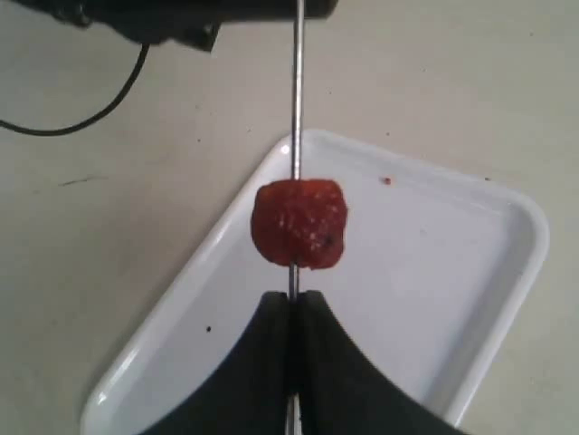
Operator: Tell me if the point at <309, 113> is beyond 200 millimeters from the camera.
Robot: yes
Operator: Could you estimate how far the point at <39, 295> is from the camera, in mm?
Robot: ~369 millimeters
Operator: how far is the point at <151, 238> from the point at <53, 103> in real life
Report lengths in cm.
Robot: ~27.2 centimeters
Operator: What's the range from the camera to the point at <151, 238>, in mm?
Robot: ~347 millimeters
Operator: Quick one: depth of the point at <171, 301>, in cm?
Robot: ~30.1 centimeters
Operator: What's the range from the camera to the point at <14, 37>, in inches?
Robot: ~26.0 inches
